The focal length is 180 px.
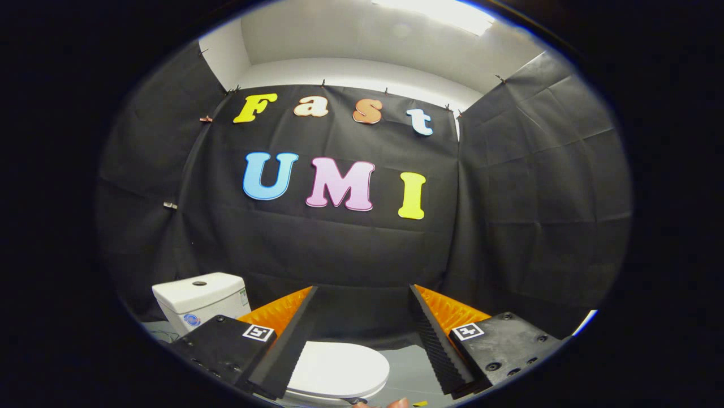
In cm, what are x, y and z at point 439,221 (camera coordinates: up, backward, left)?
(-10.6, -105.1, -43.9)

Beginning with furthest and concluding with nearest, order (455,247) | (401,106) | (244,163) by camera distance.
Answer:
(401,106) > (455,247) > (244,163)

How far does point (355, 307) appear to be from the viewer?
2.956ft

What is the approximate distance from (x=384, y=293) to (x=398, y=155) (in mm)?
951

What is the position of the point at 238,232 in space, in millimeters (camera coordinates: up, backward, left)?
(-163, -806, 702)

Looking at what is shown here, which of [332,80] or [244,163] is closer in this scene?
[244,163]

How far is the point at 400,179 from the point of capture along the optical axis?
1051mm

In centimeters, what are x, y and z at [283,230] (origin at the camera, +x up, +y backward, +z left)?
(-14.4, -86.8, 43.6)

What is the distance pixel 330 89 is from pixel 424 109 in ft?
2.527

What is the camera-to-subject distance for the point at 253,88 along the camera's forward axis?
3.028 feet

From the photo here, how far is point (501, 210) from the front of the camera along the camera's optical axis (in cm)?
77.3

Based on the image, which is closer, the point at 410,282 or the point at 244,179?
the point at 244,179

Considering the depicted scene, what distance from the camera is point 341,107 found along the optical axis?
107.5 cm

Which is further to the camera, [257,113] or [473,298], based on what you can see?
[257,113]

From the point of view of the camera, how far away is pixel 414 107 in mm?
1208

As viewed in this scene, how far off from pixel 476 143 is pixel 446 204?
0.561 m

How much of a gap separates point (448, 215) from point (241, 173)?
1296 mm

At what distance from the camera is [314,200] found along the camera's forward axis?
0.929m

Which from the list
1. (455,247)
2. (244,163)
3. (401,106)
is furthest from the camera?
(401,106)

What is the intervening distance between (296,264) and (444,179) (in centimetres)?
107.5

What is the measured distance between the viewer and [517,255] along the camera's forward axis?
60.4 centimetres

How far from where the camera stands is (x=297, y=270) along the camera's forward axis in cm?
86.1

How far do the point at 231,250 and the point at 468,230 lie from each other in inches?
54.74
